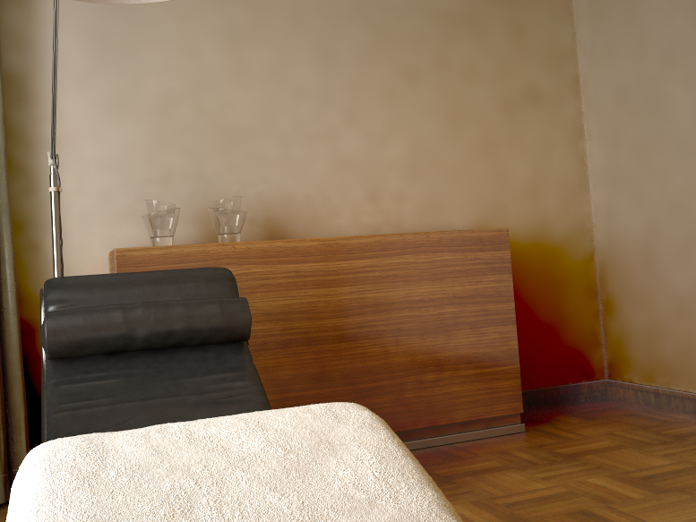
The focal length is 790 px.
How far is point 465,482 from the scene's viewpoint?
9.13 ft

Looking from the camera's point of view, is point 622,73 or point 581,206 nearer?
point 622,73

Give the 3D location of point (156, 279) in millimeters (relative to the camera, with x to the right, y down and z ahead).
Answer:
(-586, 56, 2440)

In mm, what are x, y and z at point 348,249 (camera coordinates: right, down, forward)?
(4, -49, 3240)

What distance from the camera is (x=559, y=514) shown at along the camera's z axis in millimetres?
2367

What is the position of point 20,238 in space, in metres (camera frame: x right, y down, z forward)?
(-1.33, -0.09, 3.23)

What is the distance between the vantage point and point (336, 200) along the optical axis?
3698mm

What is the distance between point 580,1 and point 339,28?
1375mm

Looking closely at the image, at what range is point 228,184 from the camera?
11.6 feet

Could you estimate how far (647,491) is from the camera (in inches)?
99.4

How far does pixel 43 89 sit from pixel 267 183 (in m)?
1.02

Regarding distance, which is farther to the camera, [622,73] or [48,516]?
[622,73]

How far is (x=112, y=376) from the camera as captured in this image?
86.1 inches

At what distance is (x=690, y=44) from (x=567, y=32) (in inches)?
33.4

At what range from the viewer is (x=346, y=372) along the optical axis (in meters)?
3.22

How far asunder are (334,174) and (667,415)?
1881 mm

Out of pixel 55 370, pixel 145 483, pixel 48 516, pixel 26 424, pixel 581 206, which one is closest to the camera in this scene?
pixel 48 516

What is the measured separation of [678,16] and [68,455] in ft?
10.7

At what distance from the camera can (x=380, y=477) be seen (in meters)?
1.23

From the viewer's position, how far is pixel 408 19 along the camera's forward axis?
12.6ft

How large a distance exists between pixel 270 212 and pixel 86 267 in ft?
2.69

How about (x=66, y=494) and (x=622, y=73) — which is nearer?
(x=66, y=494)

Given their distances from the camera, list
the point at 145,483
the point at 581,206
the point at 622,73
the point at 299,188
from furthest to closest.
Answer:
the point at 581,206
the point at 622,73
the point at 299,188
the point at 145,483
